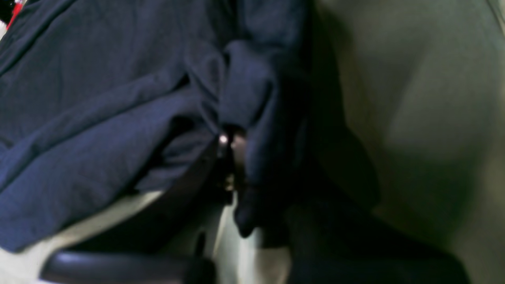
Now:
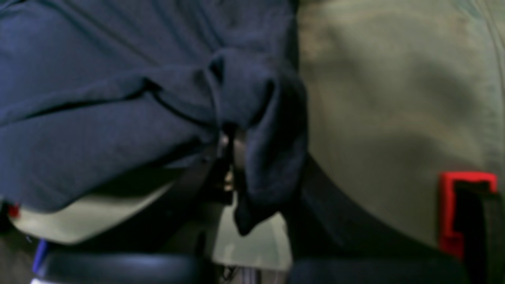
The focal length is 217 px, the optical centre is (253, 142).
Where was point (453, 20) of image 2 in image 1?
out of view
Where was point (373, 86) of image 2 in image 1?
out of view
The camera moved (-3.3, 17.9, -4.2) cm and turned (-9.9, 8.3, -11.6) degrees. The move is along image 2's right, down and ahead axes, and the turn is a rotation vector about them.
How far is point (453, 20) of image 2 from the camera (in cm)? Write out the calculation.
Match in image 1: out of view, so can't triangulate
Estimated depth ≈ 13.6 cm
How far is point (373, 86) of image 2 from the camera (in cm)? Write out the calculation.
Match in image 1: out of view, so can't triangulate
Estimated depth ≈ 14.8 cm
